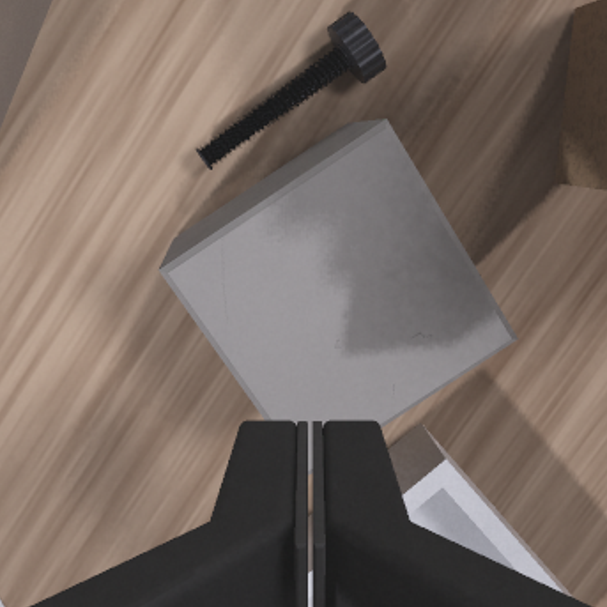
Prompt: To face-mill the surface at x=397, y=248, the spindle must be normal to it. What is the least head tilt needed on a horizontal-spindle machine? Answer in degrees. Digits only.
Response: 90

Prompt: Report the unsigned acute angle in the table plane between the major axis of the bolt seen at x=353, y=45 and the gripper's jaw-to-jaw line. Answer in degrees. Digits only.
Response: 35

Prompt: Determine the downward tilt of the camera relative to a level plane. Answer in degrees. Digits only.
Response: 77

